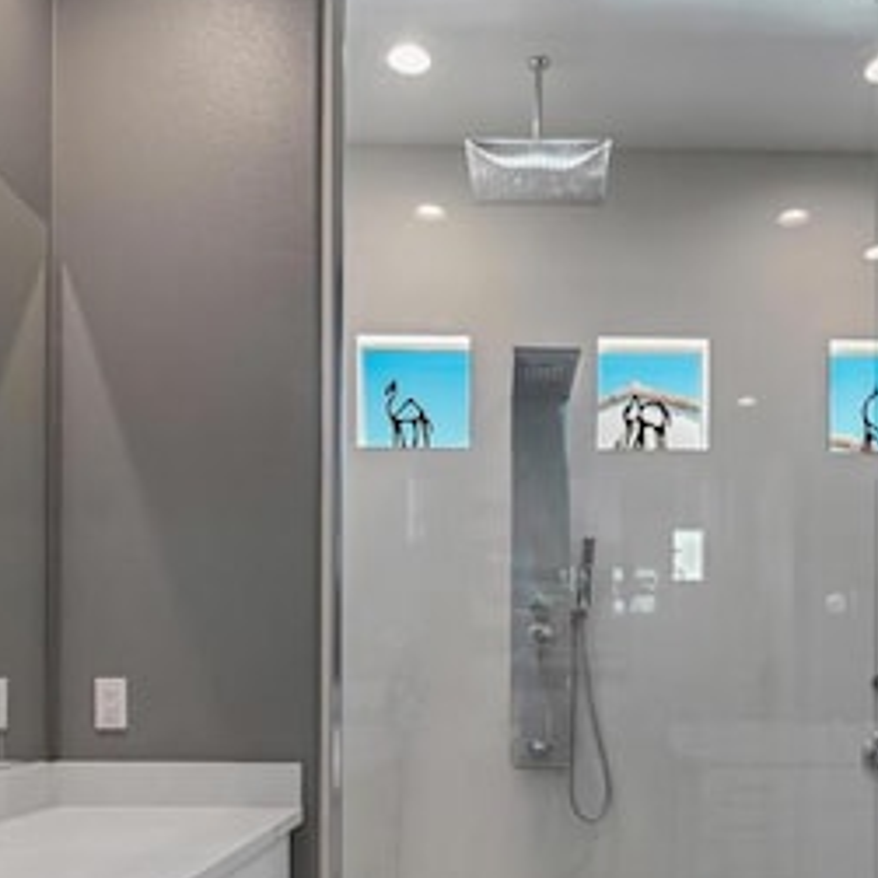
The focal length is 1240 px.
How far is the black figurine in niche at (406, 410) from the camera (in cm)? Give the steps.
Edge pixels: (397, 379), (412, 449)
Actual size ≈ 17.4 cm
Size in the image = √((412 − 397)² + (449 − 379)²) = 72 px
Distance from the camera = focal length × actual size / size in the image = 1240 × 17.4 / 72 = 299.7 cm
